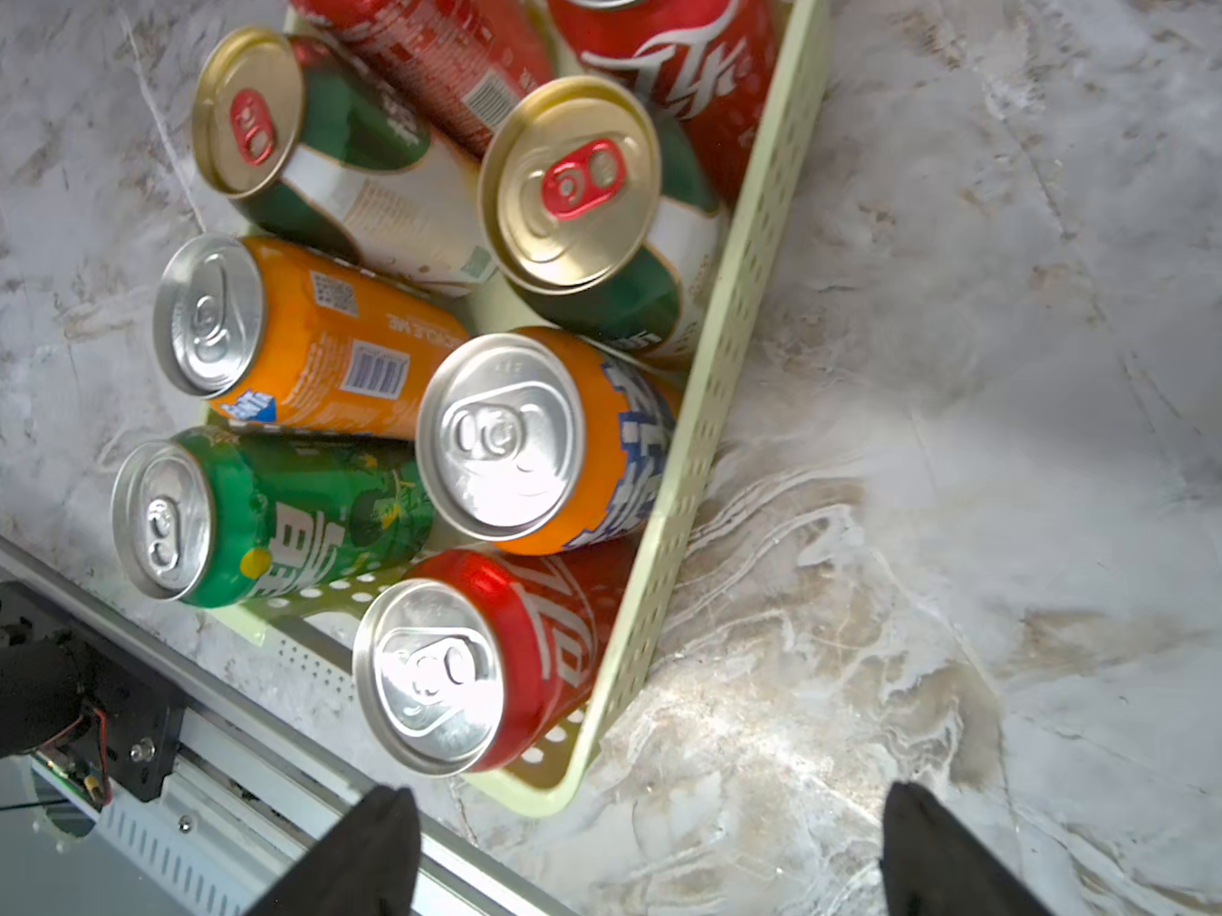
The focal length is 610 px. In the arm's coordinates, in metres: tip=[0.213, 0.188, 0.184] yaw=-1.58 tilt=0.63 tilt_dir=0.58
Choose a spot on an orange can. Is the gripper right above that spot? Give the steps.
Orange can: at (291, 337)
Going straight down, the gripper lands at: (806, 620)
Error right in the image ≈ -0.156 m
Error up in the image ≈ 0.097 m
Image right, in the arm's axes = (cos(yaw), sin(yaw)) = (cos(-1.58), sin(-1.58)) = (-0.009, -1.000)
Image up, in the arm's axes = (-sin(yaw), cos(yaw)) = (1.000, -0.009)
Move = error right × image right + error up × image up = -0.156 × (-0.009, -1.000) + 0.097 × (1.000, -0.009) = (0.098, 0.155) m
New position = tip + move = (0.213, 0.188) + (0.098, 0.155) = (0.311, 0.343) m
Length of the move = √(0.098² + 0.155²) = 0.183 m
Lined up (within 0.02 m)? 0.183 ≥ 0.02, so no
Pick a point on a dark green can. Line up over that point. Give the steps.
Dark green can: at (242, 514)
Going straight down, the gripper lands at: (806, 620)
Error right in the image ≈ -0.181 m
Error up in the image ≈ 0.040 m
Image right, in the arm's axes = (cos(yaw), sin(yaw)) = (cos(-1.58), sin(-1.58)) = (-0.009, -1.000)
Image up, in the arm's axes = (-sin(yaw), cos(yaw)) = (1.000, -0.009)
Move = error right × image right + error up × image up = -0.181 × (-0.009, -1.000) + 0.040 × (1.000, -0.009) = (0.042, 0.181) m
New position = tip + move = (0.213, 0.188) + (0.042, 0.181) = (0.255, 0.369) m
Length of the move = √(0.042² + 0.181²) = 0.186 m
Lined up before moving (within 0.02 m)? 0.186 ≥ 0.02, so no
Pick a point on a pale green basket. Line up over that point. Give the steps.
Pale green basket: at (303, 627)
Going straight down, the gripper lands at: (806, 620)
Error right in the image ≈ -0.193 m
Error up in the image ≈ -0.004 m
Image right, in the arm's axes = (cos(yaw), sin(yaw)) = (cos(-1.58), sin(-1.58)) = (-0.009, -1.000)
Image up, in the arm's axes = (-sin(yaw), cos(yaw)) = (1.000, -0.009)
Move = error right × image right + error up × image up = -0.193 × (-0.009, -1.000) + (-0.004) × (1.000, -0.009) = (-0.002, 0.193) m
New position = tip + move = (0.213, 0.188) + (-0.002, 0.193) = (0.211, 0.381) m
Length of the move = √((-0.002)² + 0.193²) = 0.193 m
Lined up before moving (within 0.02 m)? 0.193 ≥ 0.02, so no
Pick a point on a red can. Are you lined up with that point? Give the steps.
Red can: at (418, 4)
Going straight down, the gripper lands at: (806, 620)
Error right in the image ≈ -0.119 m
Error up in the image ≈ 0.208 m
Image right, in the arm's axes = (cos(yaw), sin(yaw)) = (cos(-1.58), sin(-1.58)) = (-0.009, -1.000)
Image up, in the arm's axes = (-sin(yaw), cos(yaw)) = (1.000, -0.009)
Move = error right × image right + error up × image up = -0.119 × (-0.009, -1.000) + 0.208 × (1.000, -0.009) = (0.209, 0.117) m
New position = tip + move = (0.213, 0.188) + (0.209, 0.117) = (0.422, 0.305) m
Length of the move = √(0.209² + 0.117²) = 0.240 m
Lined up (within 0.02 m)? 0.240 ≥ 0.02, so no
